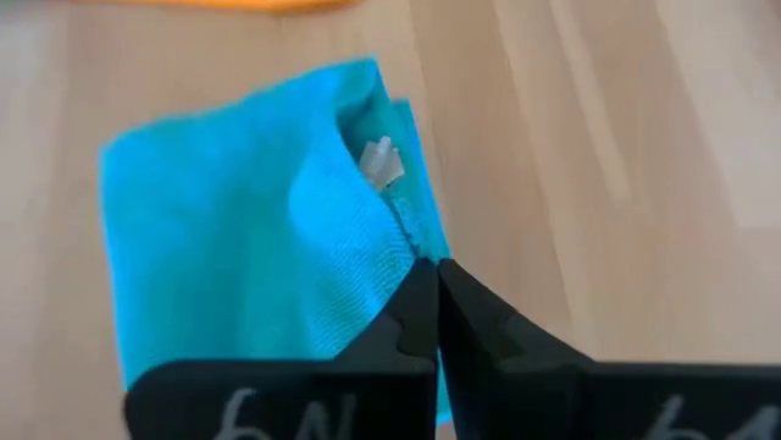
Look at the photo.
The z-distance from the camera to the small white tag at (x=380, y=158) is 0.15 m.
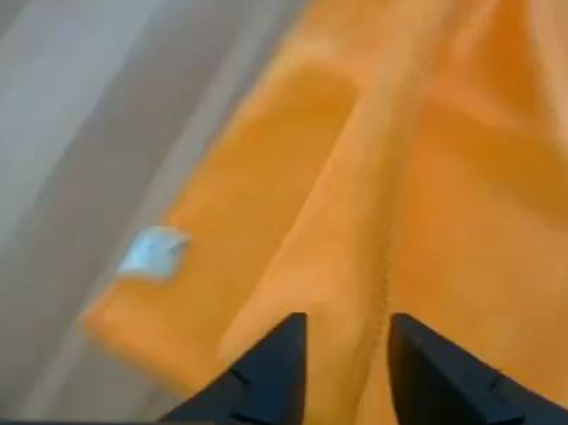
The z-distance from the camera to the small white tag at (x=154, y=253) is 0.19 m.
